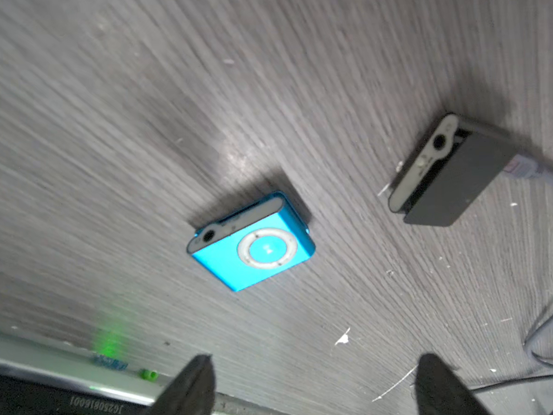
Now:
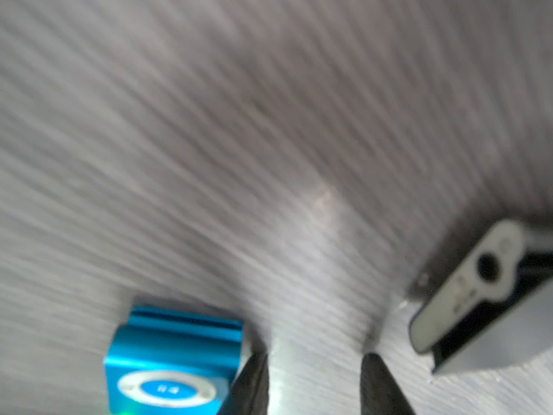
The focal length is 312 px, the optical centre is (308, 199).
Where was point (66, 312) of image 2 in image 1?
[164, 178]
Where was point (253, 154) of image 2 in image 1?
[331, 60]
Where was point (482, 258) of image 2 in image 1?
[436, 138]
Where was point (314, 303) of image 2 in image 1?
[333, 182]
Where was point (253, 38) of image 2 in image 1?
out of view
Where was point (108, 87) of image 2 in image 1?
[274, 8]
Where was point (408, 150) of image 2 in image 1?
[406, 69]
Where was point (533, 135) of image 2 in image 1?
[462, 69]
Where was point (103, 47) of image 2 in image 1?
out of view
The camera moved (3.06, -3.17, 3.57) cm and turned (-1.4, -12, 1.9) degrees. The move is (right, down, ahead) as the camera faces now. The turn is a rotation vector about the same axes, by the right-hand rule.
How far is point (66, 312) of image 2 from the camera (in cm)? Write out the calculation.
Match in image 1: (164, 178)
Lens distortion: small, but non-square pixels can throw off triangulation
Depth ~ 7.0 cm
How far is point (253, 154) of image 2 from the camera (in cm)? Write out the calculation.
Match in image 1: (331, 60)
Lens distortion: small, but non-square pixels can throw off triangulation
Depth ~ 4.5 cm
